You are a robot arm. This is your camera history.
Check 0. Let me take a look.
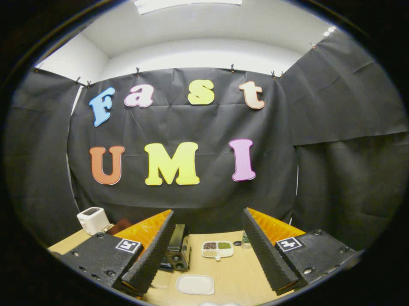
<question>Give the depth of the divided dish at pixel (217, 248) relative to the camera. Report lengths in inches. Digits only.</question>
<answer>20.7</answer>
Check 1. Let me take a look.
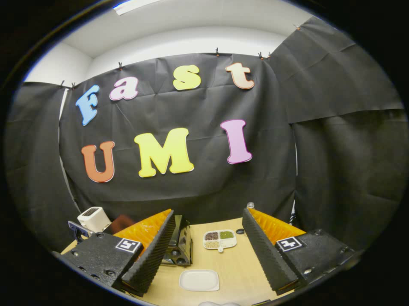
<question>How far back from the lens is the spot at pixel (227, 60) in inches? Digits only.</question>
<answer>33.7</answer>
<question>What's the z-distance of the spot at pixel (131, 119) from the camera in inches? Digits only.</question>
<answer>30.5</answer>
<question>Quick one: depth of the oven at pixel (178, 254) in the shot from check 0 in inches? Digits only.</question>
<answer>13.4</answer>
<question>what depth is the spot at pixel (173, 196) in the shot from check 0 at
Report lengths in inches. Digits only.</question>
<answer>31.7</answer>
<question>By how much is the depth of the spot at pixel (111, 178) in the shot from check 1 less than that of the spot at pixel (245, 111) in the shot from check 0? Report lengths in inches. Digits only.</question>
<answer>7.2</answer>
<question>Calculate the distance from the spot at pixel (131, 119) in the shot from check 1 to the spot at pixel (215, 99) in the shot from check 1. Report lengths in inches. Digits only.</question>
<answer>22.3</answer>
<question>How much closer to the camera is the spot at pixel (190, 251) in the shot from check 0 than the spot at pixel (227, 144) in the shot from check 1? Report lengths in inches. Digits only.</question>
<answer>12.7</answer>
